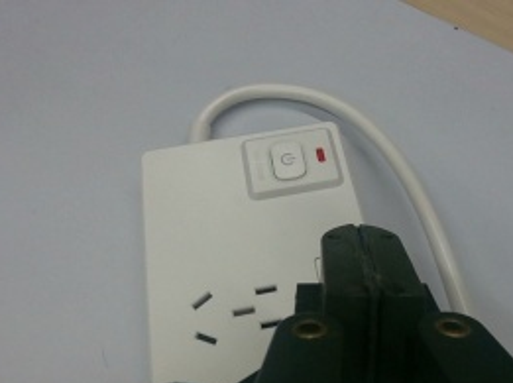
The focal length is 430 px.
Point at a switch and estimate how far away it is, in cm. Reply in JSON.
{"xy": [287, 152], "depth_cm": 17.5}
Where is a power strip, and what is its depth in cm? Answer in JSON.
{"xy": [248, 193], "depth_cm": 17.0}
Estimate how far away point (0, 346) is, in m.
0.170
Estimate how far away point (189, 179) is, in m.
0.174
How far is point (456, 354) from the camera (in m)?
0.066
